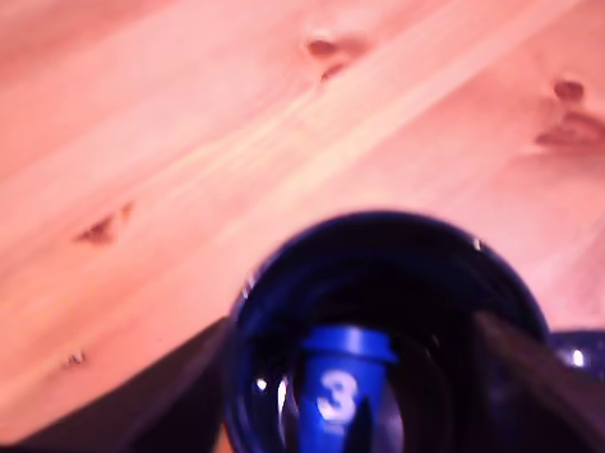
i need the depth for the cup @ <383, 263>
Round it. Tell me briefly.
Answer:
The cup @ <383, 263> is at a depth of 17 cm.
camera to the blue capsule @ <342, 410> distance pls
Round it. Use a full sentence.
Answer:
The blue capsule @ <342, 410> lies at roughly 17 cm from the camera.
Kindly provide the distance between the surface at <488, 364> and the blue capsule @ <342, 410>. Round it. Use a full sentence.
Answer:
The direct distance between the surface at <488, 364> and the blue capsule @ <342, 410> works out to 6 cm.
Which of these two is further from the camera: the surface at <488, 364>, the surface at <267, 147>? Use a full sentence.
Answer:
Given the surface at <488, 364> and the surface at <267, 147>, the farther one from the lens is the surface at <267, 147>.
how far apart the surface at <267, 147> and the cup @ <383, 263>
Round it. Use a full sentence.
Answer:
distance from the surface at <267, 147> to the cup @ <383, 263> is roughly 12 cm
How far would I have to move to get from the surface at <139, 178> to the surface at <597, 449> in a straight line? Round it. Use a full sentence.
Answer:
Taking depth into account, the surface at <139, 178> and the surface at <597, 449> are 23 cm apart.
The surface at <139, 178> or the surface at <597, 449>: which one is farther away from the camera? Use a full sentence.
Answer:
Comparing the surface at <139, 178> with the surface at <597, 449>, the object at greater depth is the surface at <139, 178>.
